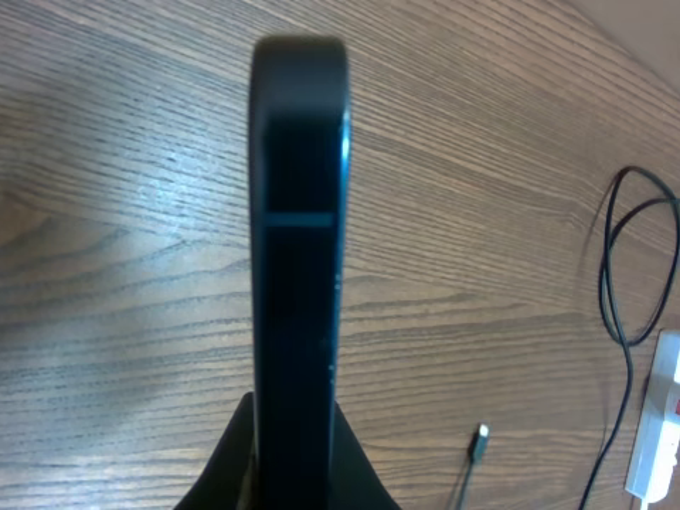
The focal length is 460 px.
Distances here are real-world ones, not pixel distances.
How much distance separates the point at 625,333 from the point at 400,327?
0.338 meters

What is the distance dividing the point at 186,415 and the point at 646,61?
0.535 m

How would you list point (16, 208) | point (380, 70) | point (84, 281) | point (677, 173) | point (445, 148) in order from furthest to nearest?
point (677, 173), point (445, 148), point (380, 70), point (84, 281), point (16, 208)

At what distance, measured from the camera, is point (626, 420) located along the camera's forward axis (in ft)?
1.868

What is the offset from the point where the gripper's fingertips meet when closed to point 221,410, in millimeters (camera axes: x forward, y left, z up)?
(175, 62, -59)

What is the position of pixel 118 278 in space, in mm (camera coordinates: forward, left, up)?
(227, 114, -12)

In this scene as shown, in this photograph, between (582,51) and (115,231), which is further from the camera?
(582,51)

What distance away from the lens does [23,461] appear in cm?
21.2

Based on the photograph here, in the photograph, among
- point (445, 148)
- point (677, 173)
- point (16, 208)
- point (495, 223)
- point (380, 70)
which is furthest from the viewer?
point (677, 173)

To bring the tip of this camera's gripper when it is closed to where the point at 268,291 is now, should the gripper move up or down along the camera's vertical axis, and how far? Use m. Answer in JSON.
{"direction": "up", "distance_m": 0.030}

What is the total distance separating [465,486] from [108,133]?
39.8 centimetres

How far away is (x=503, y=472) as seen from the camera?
17.42 inches

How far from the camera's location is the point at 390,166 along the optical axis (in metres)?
0.317

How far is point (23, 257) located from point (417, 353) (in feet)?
0.877

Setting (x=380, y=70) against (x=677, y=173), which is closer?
(x=380, y=70)

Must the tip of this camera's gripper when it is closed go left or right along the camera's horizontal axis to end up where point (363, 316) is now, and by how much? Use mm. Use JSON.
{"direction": "right", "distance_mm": 24}

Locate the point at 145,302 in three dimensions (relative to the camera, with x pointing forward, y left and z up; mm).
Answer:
(236, 103, -25)

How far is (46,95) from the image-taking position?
199 millimetres

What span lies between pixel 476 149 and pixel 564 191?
12.5cm

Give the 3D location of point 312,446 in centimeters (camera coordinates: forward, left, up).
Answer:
(6.2, 0.4, -2.6)

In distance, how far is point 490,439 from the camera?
16.69 inches

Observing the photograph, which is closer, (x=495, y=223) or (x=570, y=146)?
(x=495, y=223)

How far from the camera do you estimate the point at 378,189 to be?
31.4 centimetres

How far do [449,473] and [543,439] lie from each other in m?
0.132

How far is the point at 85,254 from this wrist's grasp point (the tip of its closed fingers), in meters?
0.172

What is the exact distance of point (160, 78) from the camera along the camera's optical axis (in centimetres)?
22.6

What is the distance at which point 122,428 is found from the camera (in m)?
0.238
